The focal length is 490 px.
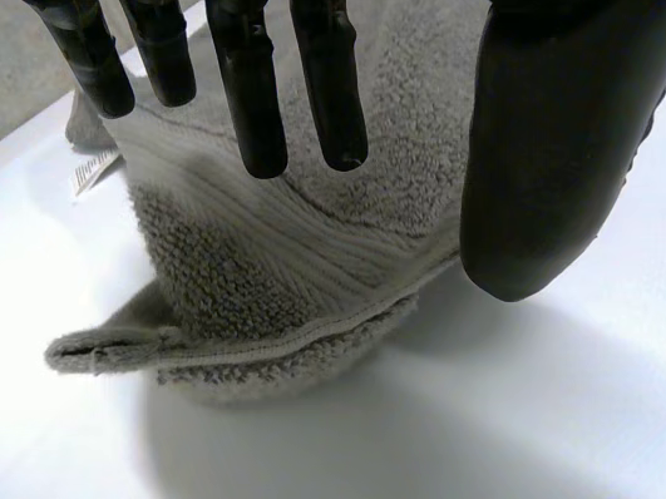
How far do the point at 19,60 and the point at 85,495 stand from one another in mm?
540

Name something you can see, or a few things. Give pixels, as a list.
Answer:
- small white label [94, 171]
- towel [282, 263]

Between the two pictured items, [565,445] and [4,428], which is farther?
[4,428]

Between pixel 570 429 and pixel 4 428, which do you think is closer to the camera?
pixel 570 429

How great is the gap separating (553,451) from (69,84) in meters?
0.66

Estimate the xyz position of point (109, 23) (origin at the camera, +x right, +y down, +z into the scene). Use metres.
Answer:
(-0.292, -0.296, 0.627)

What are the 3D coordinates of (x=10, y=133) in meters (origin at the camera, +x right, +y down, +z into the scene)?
(-0.389, -0.140, 0.577)

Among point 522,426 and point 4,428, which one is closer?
point 522,426

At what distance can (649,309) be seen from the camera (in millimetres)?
251

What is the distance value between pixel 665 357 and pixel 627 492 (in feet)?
0.22

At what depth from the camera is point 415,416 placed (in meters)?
0.24

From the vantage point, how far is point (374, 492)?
22.2 cm

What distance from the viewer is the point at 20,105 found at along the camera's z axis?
582mm

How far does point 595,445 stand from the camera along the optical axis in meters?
0.22

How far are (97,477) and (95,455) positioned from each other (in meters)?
0.01

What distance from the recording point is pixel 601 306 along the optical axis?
0.842ft

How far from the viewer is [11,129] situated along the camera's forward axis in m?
0.58

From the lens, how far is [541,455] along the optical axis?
219 mm
